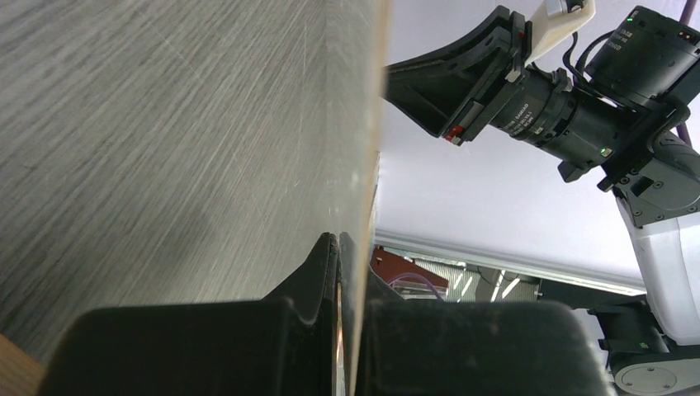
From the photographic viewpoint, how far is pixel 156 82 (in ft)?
0.32

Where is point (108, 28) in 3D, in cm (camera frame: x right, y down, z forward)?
(-5.4, -3.8, 7.9)

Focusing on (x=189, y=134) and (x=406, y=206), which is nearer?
(x=189, y=134)

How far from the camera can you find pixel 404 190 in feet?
2.50

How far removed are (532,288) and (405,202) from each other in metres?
0.48

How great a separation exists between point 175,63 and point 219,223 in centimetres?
6.5

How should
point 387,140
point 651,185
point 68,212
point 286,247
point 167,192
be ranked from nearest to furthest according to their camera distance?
point 68,212
point 167,192
point 286,247
point 651,185
point 387,140

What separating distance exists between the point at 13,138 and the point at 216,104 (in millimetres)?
67

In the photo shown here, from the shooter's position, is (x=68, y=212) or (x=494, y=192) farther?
(x=494, y=192)

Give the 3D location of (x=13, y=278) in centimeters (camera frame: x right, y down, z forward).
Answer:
(-6.6, 1.6, 6.9)

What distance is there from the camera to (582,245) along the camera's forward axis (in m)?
0.76

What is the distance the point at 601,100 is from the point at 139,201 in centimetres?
33.1

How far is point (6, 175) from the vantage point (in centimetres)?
6.5

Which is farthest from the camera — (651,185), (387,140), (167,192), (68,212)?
(387,140)

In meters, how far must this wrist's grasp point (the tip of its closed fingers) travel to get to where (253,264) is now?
0.06

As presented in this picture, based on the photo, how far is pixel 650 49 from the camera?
0.808 ft

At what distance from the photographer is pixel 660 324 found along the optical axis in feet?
1.28

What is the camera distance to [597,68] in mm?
272

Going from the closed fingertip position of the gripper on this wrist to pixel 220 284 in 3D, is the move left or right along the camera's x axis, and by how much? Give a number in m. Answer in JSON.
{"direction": "left", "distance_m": 0.053}

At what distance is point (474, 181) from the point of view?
688 mm

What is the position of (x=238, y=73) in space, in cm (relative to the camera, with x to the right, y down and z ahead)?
(-4.3, -4.8, 13.7)

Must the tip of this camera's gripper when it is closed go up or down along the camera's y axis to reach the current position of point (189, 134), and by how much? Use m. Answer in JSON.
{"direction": "up", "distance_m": 0.039}

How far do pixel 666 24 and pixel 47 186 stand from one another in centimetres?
34.4

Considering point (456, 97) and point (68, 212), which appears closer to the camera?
point (68, 212)

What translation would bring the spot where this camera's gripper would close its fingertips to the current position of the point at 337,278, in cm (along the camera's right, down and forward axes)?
(0.0, 0.3, -5.3)

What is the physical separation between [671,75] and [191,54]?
313 mm

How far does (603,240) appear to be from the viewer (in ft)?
2.42
